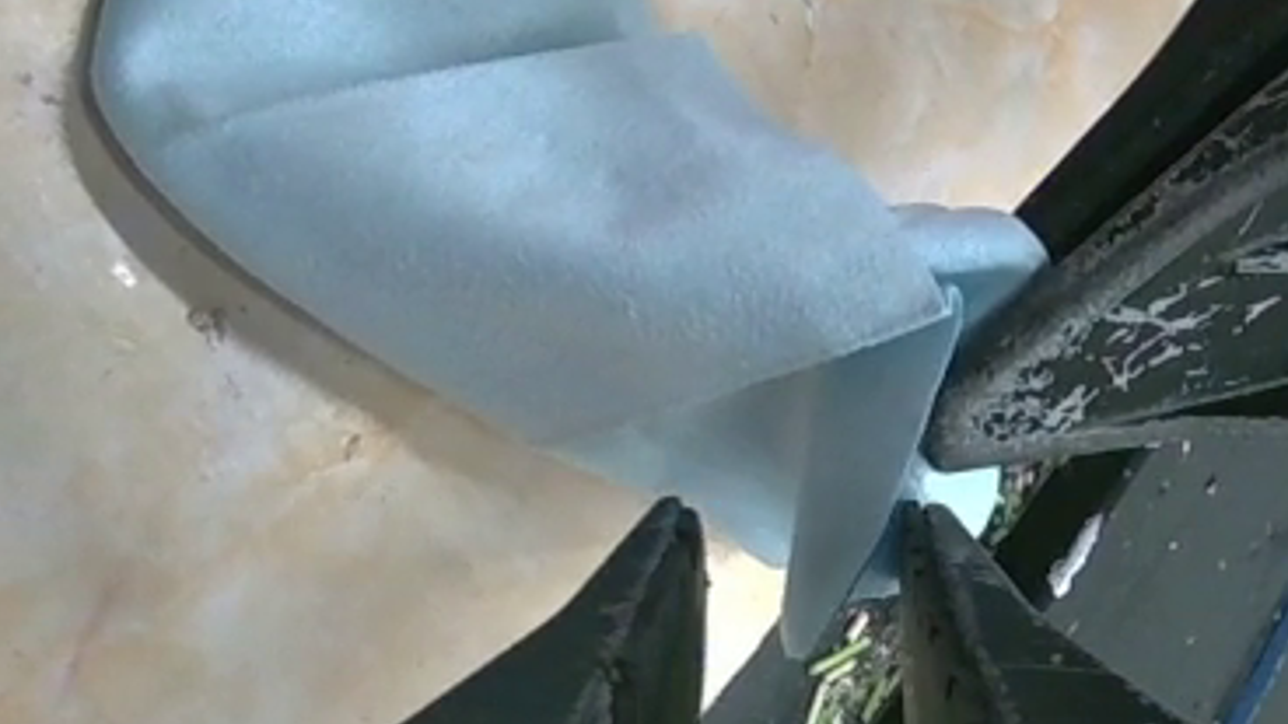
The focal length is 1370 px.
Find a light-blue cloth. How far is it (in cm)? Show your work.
Pixel: (407, 96)
Endpoints: (416, 378), (660, 28)
Span in the image = sqrt((660 - 416)^2 + (378 - 28)^2) = 427 px
True span ≈ 4.7 cm
Distance from the camera = focal length * true span / span in the image = 1370 * 4.7 / 427 = 15.1 cm
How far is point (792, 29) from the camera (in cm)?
20.0
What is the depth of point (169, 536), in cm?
14.4
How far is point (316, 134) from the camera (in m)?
0.14
